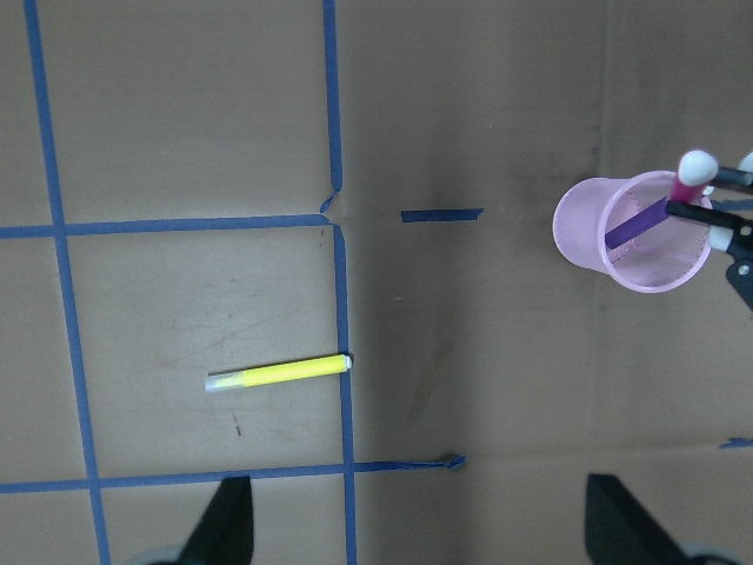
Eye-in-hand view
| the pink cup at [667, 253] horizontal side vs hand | right |
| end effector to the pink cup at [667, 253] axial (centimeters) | 29 |
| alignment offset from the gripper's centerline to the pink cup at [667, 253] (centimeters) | right by 22 and up by 5 |
